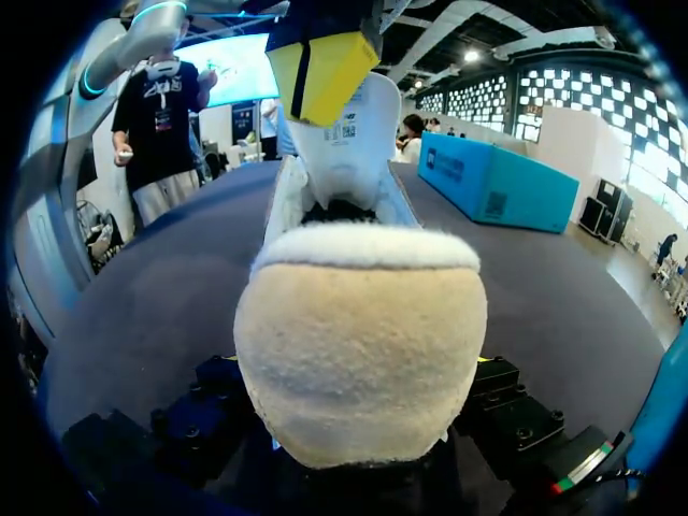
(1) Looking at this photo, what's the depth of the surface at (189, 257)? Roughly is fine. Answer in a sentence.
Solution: The camera sees the surface at (189, 257) at a depth of 23 centimetres.
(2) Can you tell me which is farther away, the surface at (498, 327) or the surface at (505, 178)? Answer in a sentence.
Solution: Looking at the surface at (498, 327) and the surface at (505, 178), the one further back is the surface at (505, 178).
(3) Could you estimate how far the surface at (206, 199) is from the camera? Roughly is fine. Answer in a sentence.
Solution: The range from the camera to the surface at (206, 199) is 42 centimetres.
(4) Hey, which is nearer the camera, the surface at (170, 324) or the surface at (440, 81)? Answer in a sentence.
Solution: Comparing the surface at (170, 324) and the surface at (440, 81), the smaller distance from the camera belongs to the surface at (170, 324).
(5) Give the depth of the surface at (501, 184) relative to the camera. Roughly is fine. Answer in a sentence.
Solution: From the look of it, the surface at (501, 184) is 32 centimetres from the camera.
